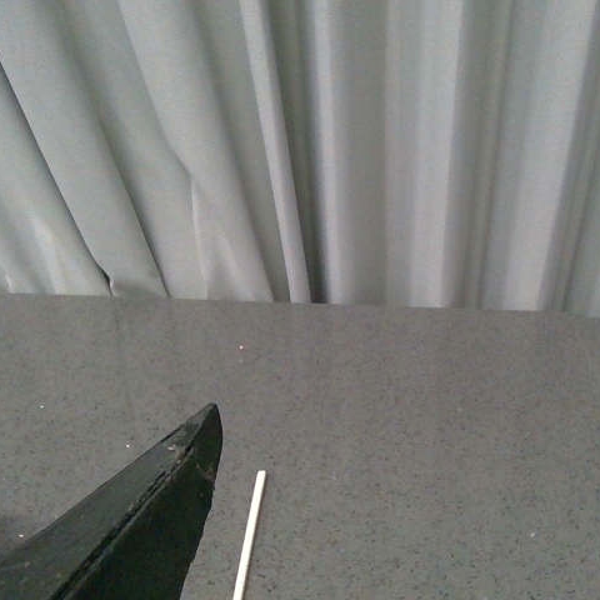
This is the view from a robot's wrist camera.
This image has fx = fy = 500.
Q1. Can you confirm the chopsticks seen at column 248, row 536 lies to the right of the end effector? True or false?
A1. False.

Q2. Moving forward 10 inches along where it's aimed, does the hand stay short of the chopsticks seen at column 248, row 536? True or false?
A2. False.

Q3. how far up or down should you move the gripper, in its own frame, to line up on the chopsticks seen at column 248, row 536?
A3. 11.1 inches down.

